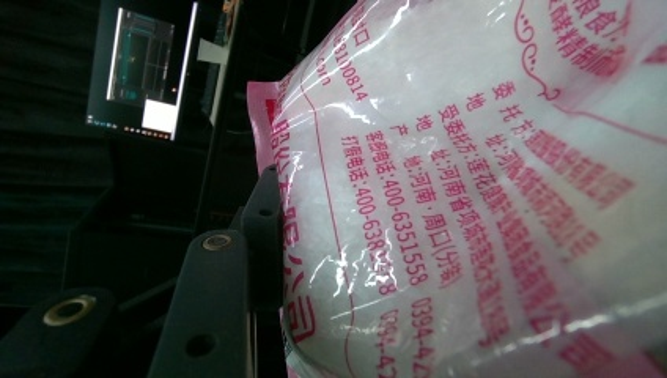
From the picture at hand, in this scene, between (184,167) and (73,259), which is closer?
(73,259)

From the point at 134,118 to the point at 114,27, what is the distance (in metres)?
0.466

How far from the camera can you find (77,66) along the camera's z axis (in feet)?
6.487

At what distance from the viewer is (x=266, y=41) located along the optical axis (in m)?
1.496

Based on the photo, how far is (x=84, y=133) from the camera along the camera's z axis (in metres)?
2.054

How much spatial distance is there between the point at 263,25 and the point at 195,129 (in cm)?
76.6

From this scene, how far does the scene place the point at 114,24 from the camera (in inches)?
68.89

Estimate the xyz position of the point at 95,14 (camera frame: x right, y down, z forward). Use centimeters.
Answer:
(-137.7, -100.6, 195.5)

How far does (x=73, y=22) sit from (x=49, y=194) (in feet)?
3.339

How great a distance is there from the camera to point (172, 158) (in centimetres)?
198.1

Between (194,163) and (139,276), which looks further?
(194,163)

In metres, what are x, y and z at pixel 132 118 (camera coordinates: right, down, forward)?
(-1.096, -0.384, 1.852)

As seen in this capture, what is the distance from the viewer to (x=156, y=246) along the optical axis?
154.3 centimetres

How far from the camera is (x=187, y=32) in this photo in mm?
1851

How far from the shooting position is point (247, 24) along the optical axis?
128.5 cm

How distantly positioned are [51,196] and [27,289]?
61.8cm

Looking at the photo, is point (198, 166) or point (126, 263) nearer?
point (126, 263)

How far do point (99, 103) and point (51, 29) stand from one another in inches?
22.53

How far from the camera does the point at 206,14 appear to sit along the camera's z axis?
1.854 metres

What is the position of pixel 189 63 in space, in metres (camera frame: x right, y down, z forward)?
(-0.789, -0.687, 1.859)

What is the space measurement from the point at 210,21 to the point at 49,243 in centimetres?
168.5
